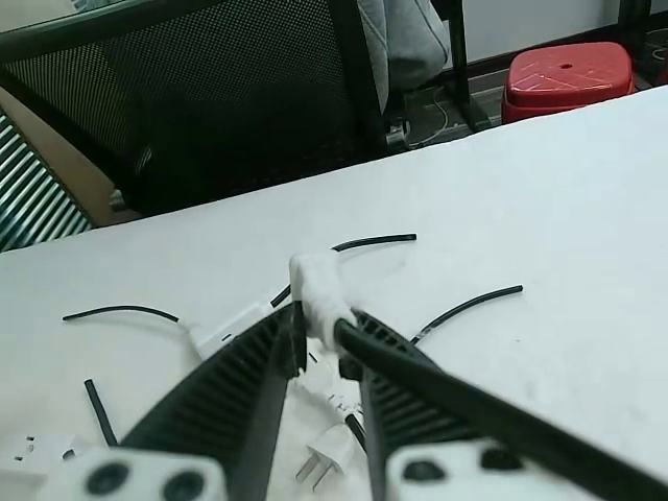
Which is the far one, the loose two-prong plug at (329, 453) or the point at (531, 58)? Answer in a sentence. Between the loose two-prong plug at (329, 453) and the point at (531, 58), the one lying at greater depth is the point at (531, 58).
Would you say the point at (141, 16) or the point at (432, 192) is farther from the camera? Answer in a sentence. Between the point at (432, 192) and the point at (141, 16), the one that lies farther from the camera is the point at (141, 16).
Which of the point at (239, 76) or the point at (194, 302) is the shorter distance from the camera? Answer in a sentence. Looking at the point at (239, 76) and the point at (194, 302), the camera sits closer to the point at (194, 302).
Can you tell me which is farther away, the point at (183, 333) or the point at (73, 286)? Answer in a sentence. Of the point at (183, 333) and the point at (73, 286), the more remote from the camera is the point at (73, 286).
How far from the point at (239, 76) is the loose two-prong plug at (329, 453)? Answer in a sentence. The distance separating the loose two-prong plug at (329, 453) and the point at (239, 76) is roughly 49.7 cm.
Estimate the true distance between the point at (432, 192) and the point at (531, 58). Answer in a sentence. A string stretched from the point at (432, 192) to the point at (531, 58) would measure 103.8 cm.
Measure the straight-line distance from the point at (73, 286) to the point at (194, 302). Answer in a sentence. Going straight from the point at (73, 286) to the point at (194, 302) covers 13.9 cm.
